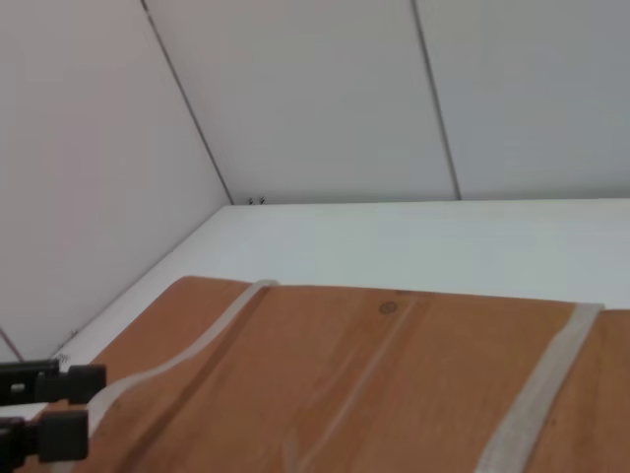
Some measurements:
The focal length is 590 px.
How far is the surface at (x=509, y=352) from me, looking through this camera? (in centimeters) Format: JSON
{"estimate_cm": 47.0}
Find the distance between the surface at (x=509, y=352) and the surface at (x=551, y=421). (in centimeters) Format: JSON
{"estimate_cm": 7.9}
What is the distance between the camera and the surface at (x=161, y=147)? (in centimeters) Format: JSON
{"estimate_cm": 91.2}
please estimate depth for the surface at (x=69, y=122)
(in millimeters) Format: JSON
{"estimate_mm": 794}
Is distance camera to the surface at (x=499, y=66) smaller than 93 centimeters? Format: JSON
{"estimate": true}
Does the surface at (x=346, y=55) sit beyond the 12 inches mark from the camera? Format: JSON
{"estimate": true}
